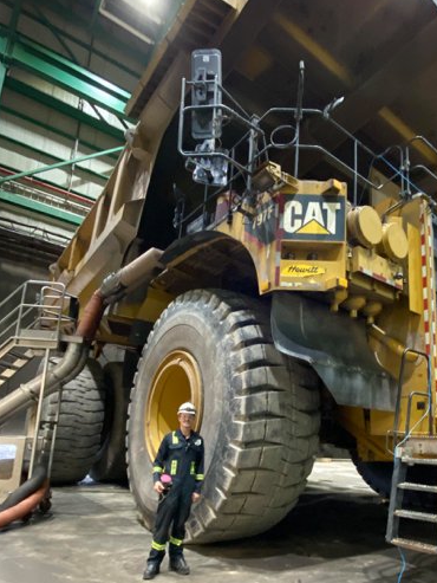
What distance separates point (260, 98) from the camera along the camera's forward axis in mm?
4606

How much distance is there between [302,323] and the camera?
2.97 metres

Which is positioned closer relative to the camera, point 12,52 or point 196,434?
point 196,434

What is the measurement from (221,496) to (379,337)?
1694 mm

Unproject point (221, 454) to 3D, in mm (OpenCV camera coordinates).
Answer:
(19, 1128, 2837)

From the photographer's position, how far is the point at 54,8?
53.4ft

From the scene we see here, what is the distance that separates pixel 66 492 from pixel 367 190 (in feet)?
17.7

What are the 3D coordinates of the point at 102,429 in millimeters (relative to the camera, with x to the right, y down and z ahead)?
(-1790, 2159, 6576)

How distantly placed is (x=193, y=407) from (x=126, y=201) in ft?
10.2

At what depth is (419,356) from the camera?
3.09 metres

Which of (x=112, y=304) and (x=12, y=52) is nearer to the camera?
(x=112, y=304)

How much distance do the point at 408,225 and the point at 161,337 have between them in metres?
2.36

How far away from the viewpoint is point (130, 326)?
631cm

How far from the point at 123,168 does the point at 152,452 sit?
3.43 meters

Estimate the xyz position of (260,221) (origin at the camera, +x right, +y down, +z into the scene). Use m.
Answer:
(0.32, -0.49, 3.28)

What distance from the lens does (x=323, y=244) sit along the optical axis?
2994 mm

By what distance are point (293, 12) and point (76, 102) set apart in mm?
14761

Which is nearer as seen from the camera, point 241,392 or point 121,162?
point 241,392

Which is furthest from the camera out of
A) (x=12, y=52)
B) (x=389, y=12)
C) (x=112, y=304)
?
(x=12, y=52)

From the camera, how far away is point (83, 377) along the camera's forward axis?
664cm

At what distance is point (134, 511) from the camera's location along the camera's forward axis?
453 centimetres

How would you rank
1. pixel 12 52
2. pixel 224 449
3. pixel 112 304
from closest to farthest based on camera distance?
pixel 224 449 < pixel 112 304 < pixel 12 52

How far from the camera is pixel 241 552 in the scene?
2948 millimetres
